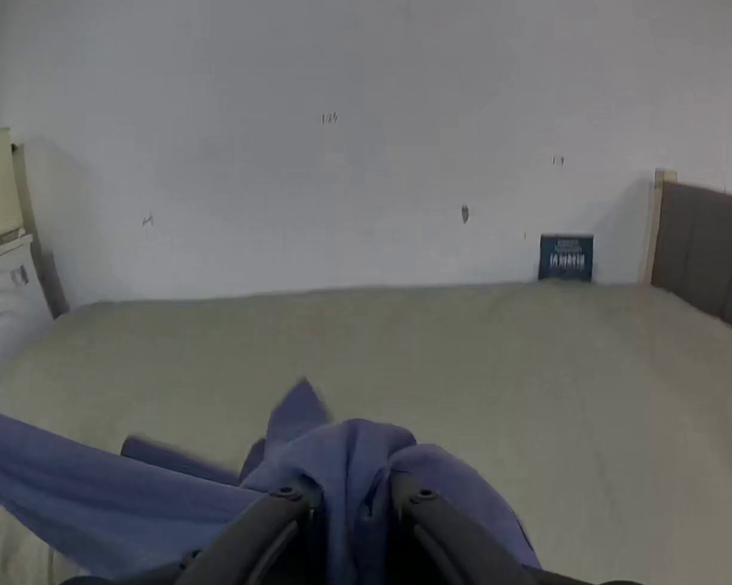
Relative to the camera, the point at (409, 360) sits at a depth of 52.9 centimetres.
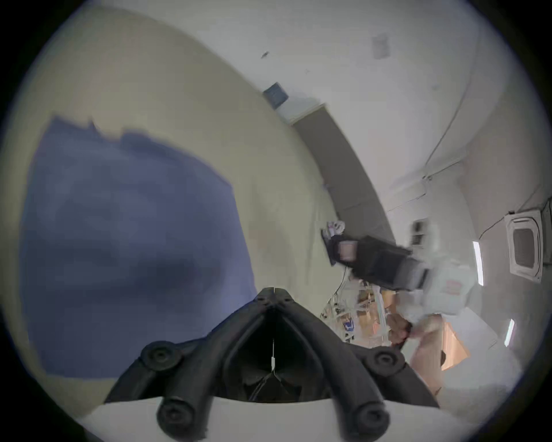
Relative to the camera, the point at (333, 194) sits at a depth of 91.8 centimetres.
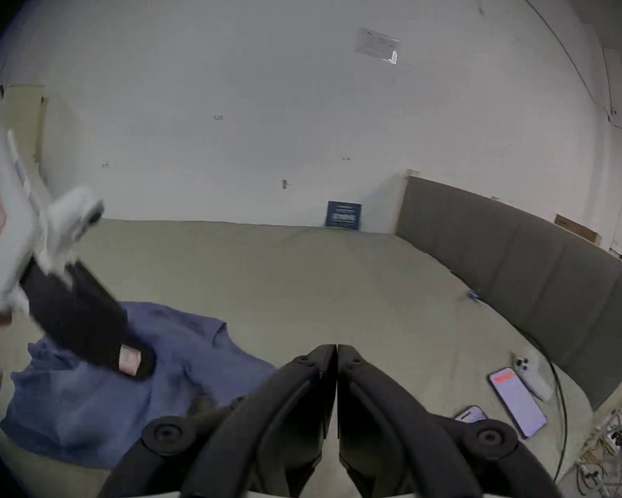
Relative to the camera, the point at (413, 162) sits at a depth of 103.5 centimetres.
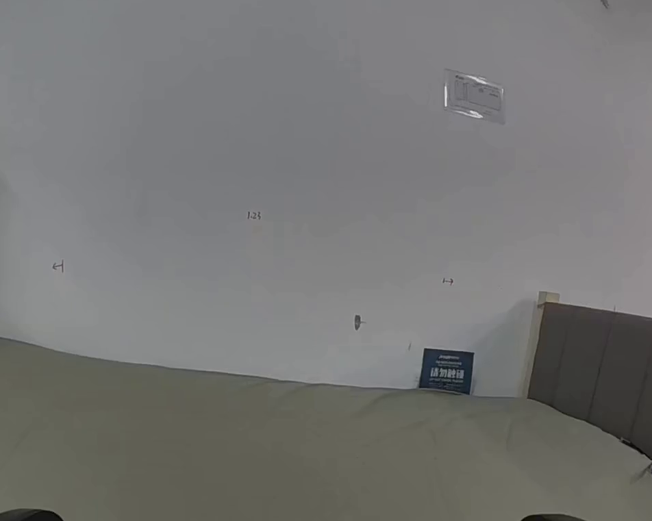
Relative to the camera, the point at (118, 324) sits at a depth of 106.7 centimetres.
